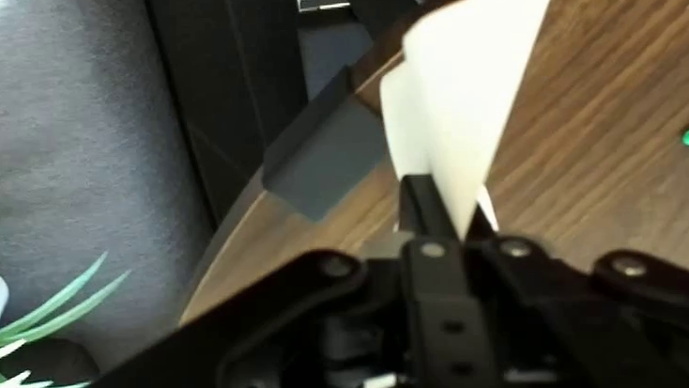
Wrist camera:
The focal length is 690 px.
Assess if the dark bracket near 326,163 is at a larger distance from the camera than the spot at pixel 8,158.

No.

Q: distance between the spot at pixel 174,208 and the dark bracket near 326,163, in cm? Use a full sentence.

The dark bracket near 326,163 lies at a distance from the spot at pixel 174,208 of about 86.8 cm.

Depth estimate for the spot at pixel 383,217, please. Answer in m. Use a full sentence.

The spot at pixel 383,217 has a depth from the camera of 0.270 m.

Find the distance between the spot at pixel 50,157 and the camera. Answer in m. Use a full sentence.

In this image, the depth of the spot at pixel 50,157 is roughly 0.936 m.

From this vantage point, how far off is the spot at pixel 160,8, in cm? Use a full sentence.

Relative to the camera, the spot at pixel 160,8 sits at a depth of 123.4 cm.

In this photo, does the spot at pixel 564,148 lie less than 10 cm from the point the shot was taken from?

No.

